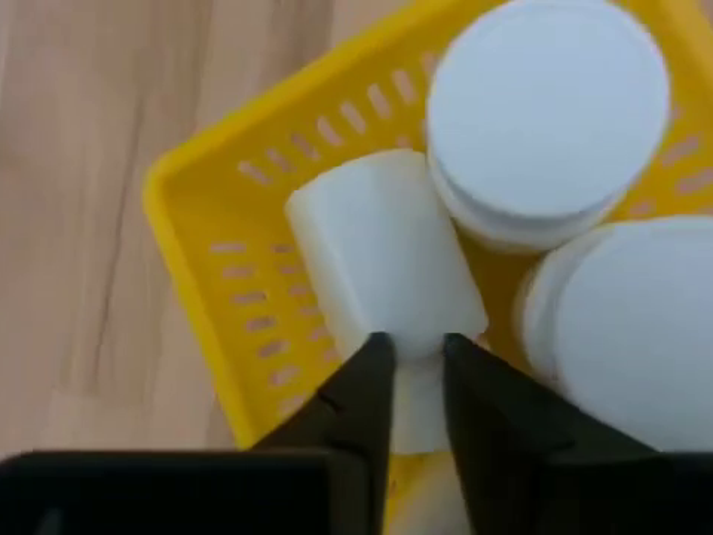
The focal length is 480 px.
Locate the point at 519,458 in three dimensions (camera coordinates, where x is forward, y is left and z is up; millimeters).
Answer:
(62, -21, -25)

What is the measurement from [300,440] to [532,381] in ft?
0.130

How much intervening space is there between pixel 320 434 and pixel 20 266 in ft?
0.548

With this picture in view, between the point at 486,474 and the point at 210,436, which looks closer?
the point at 486,474

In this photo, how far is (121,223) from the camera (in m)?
0.165

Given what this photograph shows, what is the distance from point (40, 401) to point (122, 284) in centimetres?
5.5

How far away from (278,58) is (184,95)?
1.37 inches

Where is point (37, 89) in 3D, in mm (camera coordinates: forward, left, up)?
(177, 116, 65)

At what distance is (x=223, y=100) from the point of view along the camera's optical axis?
0.156m

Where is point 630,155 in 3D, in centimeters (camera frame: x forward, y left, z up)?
(7.5, -4.4, 1.8)

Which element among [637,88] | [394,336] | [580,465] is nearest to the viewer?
[580,465]

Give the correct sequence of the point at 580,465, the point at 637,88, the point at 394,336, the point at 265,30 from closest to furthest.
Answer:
the point at 580,465 < the point at 637,88 < the point at 394,336 < the point at 265,30

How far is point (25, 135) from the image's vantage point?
17.8 cm

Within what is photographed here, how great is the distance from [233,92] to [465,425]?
12.5 cm

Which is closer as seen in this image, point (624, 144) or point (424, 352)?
point (624, 144)

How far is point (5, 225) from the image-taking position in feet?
0.589

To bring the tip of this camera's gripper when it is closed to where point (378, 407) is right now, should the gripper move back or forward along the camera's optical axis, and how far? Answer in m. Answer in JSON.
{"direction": "back", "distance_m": 0.039}

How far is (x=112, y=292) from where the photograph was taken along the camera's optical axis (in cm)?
16.5

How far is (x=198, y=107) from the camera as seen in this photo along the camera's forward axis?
0.520 feet

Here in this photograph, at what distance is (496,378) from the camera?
7.9 cm

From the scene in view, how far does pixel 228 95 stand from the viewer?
0.155 meters

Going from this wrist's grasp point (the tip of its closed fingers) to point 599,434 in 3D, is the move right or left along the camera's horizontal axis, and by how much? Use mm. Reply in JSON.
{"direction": "right", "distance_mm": 18}

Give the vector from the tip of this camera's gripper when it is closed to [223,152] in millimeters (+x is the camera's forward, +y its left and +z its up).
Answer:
(3, 44, 46)

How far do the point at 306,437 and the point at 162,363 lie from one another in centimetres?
11.5

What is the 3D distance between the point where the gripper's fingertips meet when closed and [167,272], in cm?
9.3

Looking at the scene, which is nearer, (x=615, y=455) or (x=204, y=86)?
(x=615, y=455)

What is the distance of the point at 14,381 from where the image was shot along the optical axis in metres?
0.177
